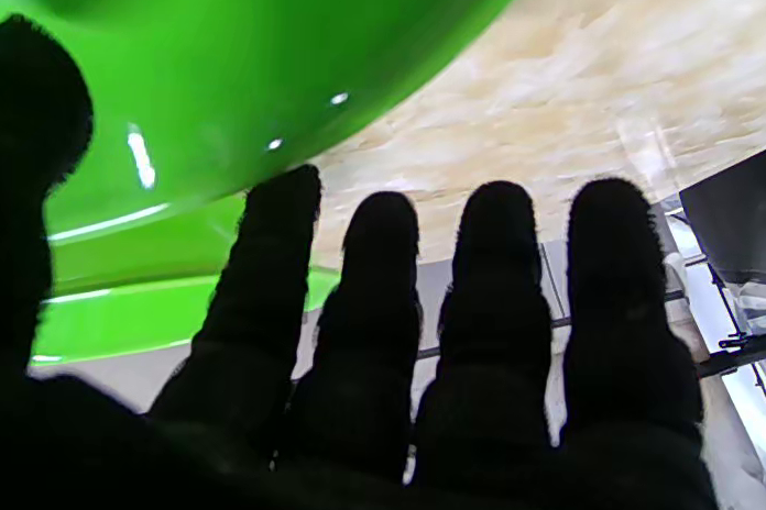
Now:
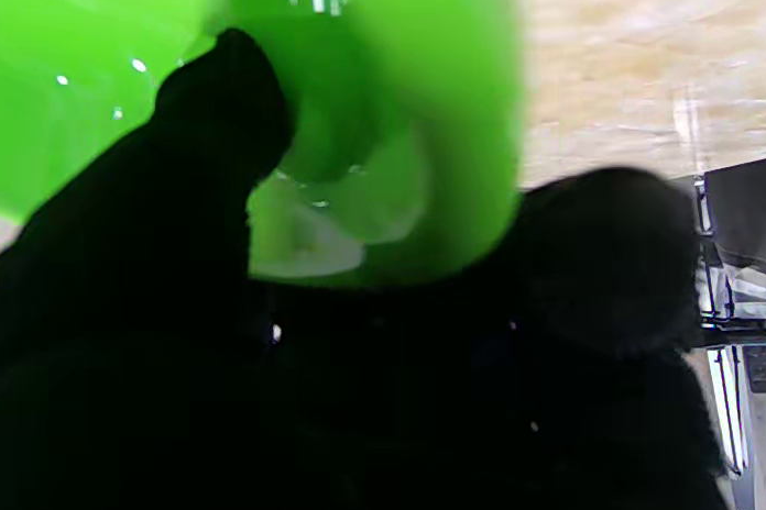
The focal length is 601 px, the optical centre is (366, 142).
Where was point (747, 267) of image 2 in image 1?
[749, 282]
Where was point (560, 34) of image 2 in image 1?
[460, 112]
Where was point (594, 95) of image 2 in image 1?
[518, 155]
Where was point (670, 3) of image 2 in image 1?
[541, 68]
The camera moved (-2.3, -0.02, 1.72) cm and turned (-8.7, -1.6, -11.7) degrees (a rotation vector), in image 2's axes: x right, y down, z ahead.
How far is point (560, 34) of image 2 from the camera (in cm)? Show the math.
Match in image 1: (460, 112)
Lens distortion: small
Without the rotation = (460, 112) rotated by (8.7, 1.6, 11.7) degrees = (493, 41)
Shift in x = 493 - 560 = -67 px
Pixels from centre = 493 - 366 = 127 px
Depth = (focal length · move right - pixels from centre · move ahead) / shift = (601 · (-2.3) - 127 · 1.72) / (-67) = (-1382.3 - 218.44) / (-67) = -1600.74 / (-67) = 23.9 cm
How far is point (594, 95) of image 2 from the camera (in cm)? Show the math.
Match in image 1: (518, 155)
Lens distortion: small
Without the rotation = (518, 155) rotated by (8.7, 1.6, 11.7) degrees = (540, 97)
Shift in x = 540 - 594 = -54 px
Pixels from centre = 540 - 366 = 174 px
Depth = (focal length · move right - pixels from centre · move ahead) / shift = (601 · (-2.3) - 174 · 1.72) / (-54) = (-1382.3 - 299.28) / (-54) = -1681.58 / (-54) = 31.1 cm
